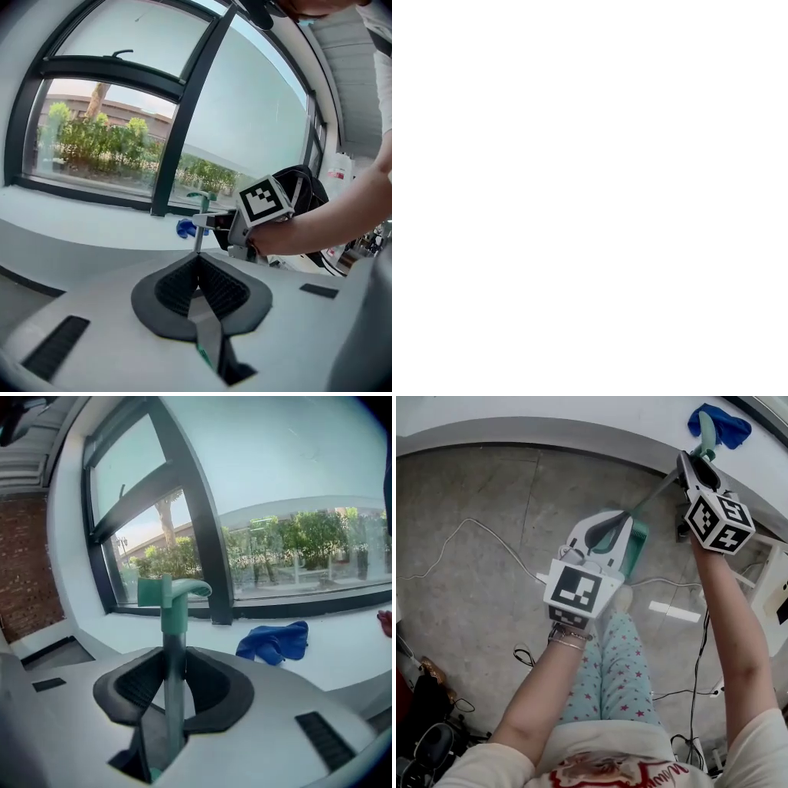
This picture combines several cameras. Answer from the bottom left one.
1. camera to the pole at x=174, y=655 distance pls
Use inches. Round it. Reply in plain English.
The pole at x=174, y=655 is at a depth of 4 in.
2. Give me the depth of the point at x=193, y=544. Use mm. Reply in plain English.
The z-distance from the camera to the point at x=193, y=544 is 502 mm.
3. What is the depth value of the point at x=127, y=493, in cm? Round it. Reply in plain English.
The estimated depth of the point at x=127, y=493 from the camera is 44 cm.
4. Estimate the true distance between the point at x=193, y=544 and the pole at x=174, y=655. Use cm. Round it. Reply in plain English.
Taking depth into account, the point at x=193, y=544 and the pole at x=174, y=655 are 49 cm apart.
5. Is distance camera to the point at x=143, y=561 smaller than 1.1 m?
yes
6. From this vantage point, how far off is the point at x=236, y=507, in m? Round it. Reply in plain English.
The point at x=236, y=507 sits 0.39 m from the camera.
